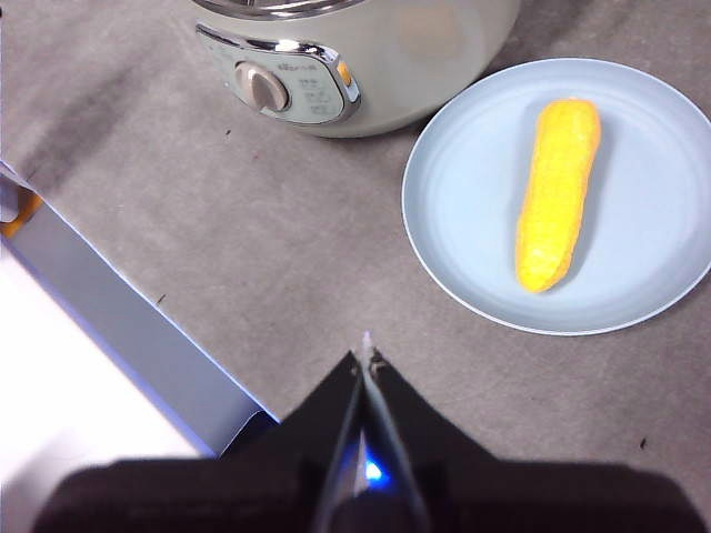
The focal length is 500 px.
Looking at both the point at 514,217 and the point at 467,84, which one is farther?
the point at 467,84

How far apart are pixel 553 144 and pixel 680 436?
18.6 centimetres

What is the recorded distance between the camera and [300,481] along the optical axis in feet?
0.180

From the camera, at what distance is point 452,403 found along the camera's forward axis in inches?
12.47

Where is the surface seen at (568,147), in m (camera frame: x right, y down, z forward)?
(0.128, -0.074, 0.317)

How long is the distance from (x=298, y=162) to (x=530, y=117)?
184 millimetres

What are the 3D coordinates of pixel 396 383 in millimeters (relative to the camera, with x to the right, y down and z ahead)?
(7, 26, 108)

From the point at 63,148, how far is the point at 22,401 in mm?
241

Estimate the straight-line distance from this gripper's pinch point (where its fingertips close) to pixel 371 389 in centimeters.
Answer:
2.8

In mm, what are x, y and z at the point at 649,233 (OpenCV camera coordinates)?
(180, -20, 318)

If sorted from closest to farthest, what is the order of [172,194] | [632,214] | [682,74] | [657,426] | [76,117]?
[657,426]
[632,214]
[682,74]
[172,194]
[76,117]

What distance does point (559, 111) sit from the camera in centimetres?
32.6

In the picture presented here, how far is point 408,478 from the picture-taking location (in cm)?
7.7

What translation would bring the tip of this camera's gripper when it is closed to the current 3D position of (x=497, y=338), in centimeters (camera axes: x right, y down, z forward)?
(8.6, 2.2, 19.0)

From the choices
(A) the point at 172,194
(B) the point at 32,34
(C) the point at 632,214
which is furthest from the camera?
(B) the point at 32,34

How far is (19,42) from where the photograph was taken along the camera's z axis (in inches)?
22.71

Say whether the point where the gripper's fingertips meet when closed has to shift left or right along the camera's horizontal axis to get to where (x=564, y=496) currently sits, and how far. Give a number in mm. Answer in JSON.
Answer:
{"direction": "right", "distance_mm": 22}

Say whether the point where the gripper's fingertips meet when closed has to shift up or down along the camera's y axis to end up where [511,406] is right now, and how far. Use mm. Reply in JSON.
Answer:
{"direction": "down", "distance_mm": 61}

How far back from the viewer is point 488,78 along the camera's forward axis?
366mm

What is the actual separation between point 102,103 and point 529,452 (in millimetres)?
493

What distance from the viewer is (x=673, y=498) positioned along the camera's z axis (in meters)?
0.054

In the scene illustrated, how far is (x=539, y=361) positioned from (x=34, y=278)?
434 mm

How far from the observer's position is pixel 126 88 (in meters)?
0.500

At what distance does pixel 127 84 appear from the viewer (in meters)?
0.503

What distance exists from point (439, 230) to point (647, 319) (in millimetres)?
139

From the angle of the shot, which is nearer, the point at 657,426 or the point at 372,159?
the point at 657,426
